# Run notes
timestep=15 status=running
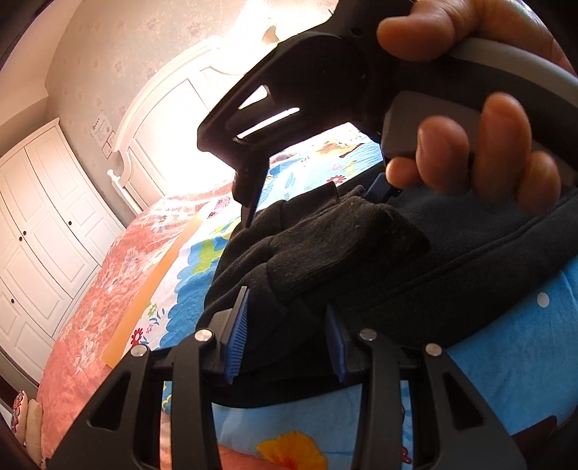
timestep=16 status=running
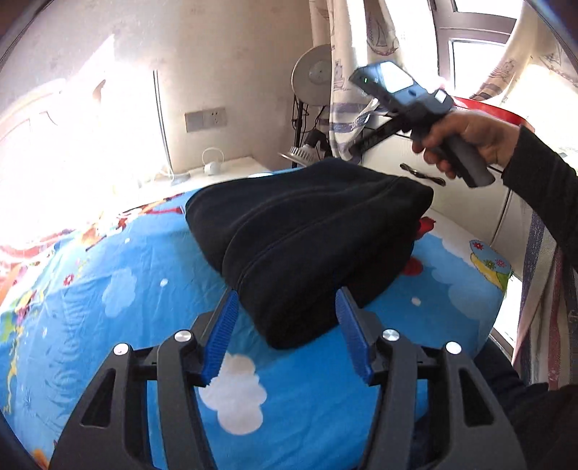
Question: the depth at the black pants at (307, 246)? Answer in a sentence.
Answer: It's roughly 8.3 inches from the lens.

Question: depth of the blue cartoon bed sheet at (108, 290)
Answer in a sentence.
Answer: The blue cartoon bed sheet at (108, 290) sits about 9.5 inches away.

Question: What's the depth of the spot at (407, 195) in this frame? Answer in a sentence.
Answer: The camera is 10.4 inches from the spot at (407, 195).

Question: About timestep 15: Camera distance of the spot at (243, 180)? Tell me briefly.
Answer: Maybe 4.5 inches.

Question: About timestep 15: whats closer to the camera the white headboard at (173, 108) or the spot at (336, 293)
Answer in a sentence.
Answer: The spot at (336, 293) is closest.

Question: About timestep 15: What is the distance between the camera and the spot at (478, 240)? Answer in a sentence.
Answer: The camera is 3.8 inches from the spot at (478, 240).

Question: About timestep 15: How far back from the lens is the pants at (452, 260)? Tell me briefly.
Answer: Around 4.1 inches.

